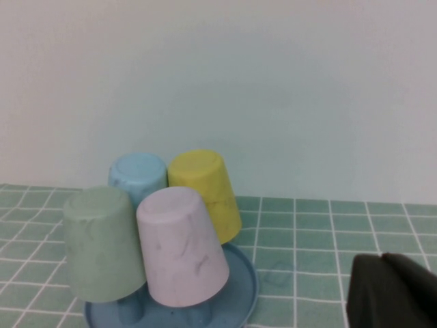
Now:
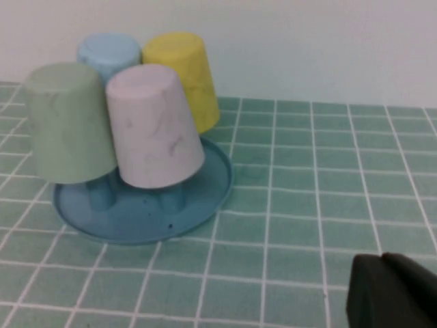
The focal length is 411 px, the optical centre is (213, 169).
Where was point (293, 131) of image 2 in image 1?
[314, 232]
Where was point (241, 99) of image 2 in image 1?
[261, 198]
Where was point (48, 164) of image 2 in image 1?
[81, 284]
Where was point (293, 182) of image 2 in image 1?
[317, 290]
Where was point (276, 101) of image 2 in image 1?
[295, 200]
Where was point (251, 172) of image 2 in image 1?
[275, 279]
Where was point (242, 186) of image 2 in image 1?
[267, 296]
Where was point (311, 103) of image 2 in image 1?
[329, 201]
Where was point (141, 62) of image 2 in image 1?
[167, 181]
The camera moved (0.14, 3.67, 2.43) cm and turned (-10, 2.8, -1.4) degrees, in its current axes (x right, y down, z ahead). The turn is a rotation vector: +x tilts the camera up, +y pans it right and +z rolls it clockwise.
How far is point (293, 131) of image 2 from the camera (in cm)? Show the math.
Same point in image 1: (314, 232)
Lens distortion: small
With the camera's turn undone = (314, 232) rotated by (10, -2.8, 1.4) degrees = (291, 162)
Disparity in y = 162 - 131 = 31 px
Pixels from centre = 162 - 169 = -7 px
Depth = (focal length * move down - pixels from centre * move ahead) / disparity = (411 * 3.67 - (-7) * 2.43) / 31 = (1508.37 - (-17.01)) / 31 = 1525.38 / 31 = 49.2 cm
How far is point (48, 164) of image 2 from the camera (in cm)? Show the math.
Same point in image 1: (81, 284)
Lens distortion: small
With the camera's turn undone = (81, 284) rotated by (10, -2.8, 1.4) degrees = (61, 207)
Disparity in y = 207 - 164 = 43 px
Pixels from centre = 207 - 169 = 38 px
Depth = (focal length * move down - pixels from centre * move ahead) / disparity = (411 * 3.67 - 38 * 2.43) / 43 = (1508.37 - 92.34) / 43 = 1416.03 / 43 = 32.9 cm
